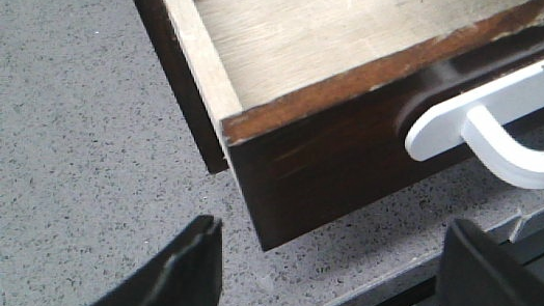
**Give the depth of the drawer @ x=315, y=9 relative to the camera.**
approximately 11 inches

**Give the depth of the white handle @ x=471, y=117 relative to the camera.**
approximately 6 inches

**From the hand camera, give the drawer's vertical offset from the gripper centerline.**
up by 1 inch

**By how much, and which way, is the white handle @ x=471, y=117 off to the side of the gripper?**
right by 2 inches

